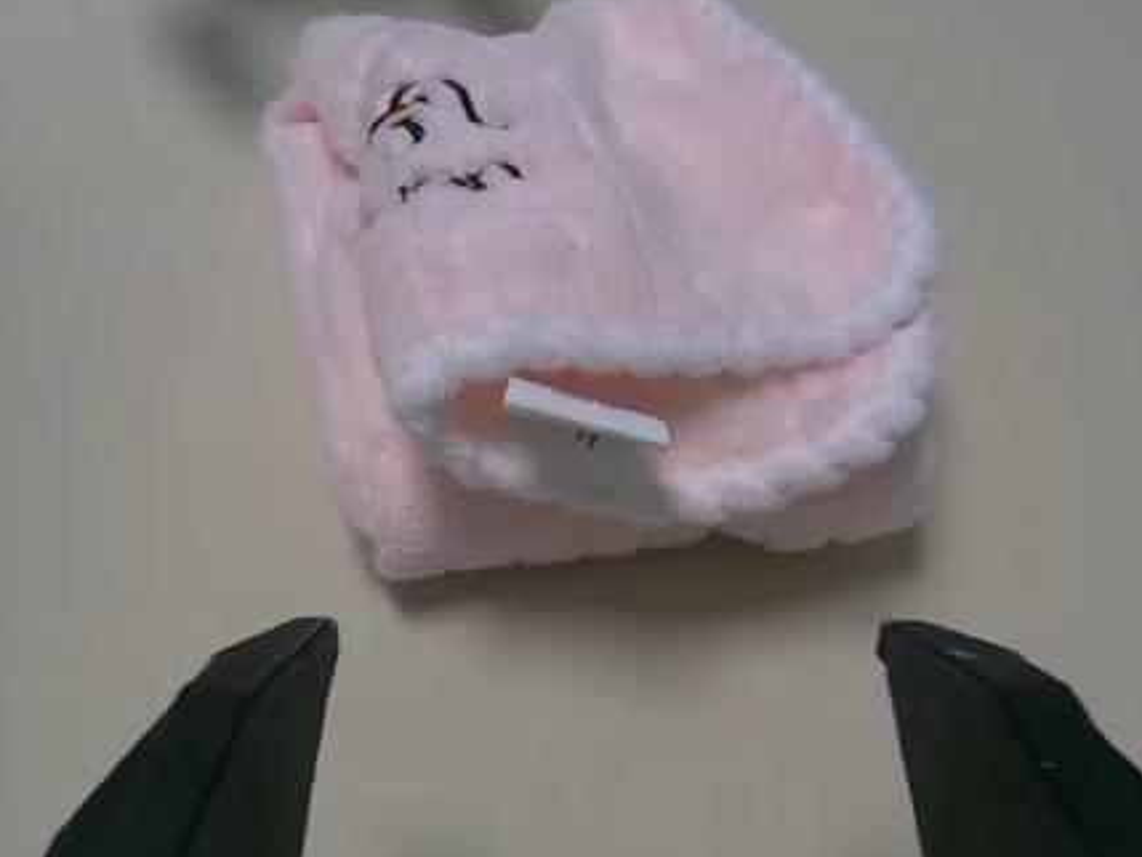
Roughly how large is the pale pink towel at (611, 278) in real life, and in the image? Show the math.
Real size: about 12.6 cm
Endpoints: (303, 314), (933, 242)
Size in pixels = sqrt((933 - 303)^2 + (314 - 242)^2) = 634 px
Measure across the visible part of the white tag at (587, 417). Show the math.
Real size: about 2.6 cm
Endpoints: (507, 394), (668, 440)
Size in pixels = sqrt((668 - 507)^2 + (440 - 394)^2) = 167 px
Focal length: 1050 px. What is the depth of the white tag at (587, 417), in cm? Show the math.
Distance from the camera = focal length * real size / size in pixels = 1050 * 2.6 / 167 = 16.3 cm
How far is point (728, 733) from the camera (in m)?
0.180
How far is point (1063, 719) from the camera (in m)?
0.093
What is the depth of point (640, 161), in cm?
20.9
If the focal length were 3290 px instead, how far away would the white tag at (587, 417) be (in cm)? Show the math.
Distance from the camera = focal length * real size / size in pixels = 3290 * 2.6 / 167 = 51.2 cm
